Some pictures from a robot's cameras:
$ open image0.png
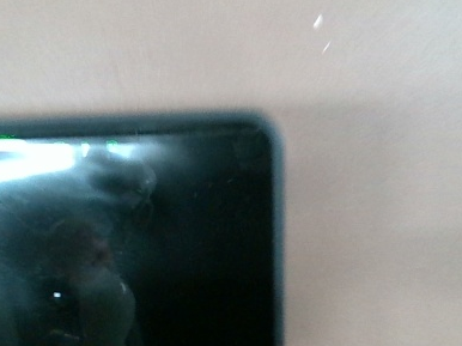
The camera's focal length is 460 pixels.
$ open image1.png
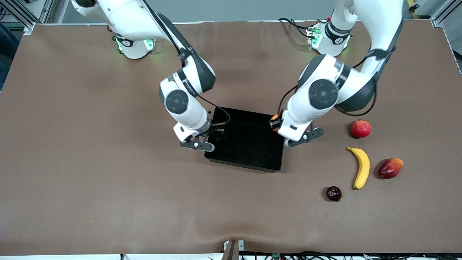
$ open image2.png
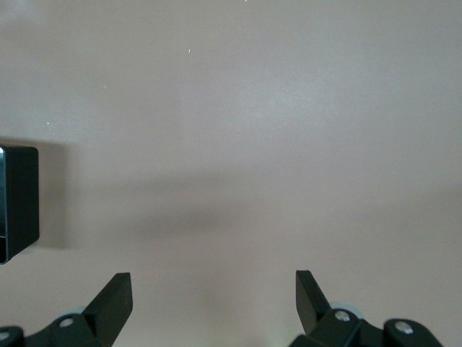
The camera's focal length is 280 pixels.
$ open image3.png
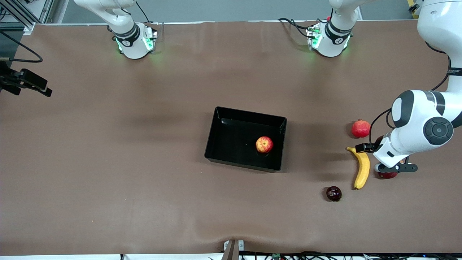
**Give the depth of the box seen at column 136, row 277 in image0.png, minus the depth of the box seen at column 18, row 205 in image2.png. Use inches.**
-11.5 inches.

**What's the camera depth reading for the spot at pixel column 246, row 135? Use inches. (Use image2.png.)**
24.2 inches.

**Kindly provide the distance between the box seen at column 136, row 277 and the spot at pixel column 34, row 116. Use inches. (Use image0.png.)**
4.6 inches.

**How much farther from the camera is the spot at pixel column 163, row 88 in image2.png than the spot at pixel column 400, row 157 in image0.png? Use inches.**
13.7 inches.

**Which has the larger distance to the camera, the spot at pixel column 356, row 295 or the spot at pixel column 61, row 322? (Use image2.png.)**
The spot at pixel column 356, row 295.

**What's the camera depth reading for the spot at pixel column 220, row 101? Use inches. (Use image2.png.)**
23.8 inches.

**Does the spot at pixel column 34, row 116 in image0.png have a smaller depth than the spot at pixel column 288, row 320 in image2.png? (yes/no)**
Yes.

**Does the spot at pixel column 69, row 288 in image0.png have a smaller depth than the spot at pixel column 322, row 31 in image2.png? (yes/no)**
Yes.

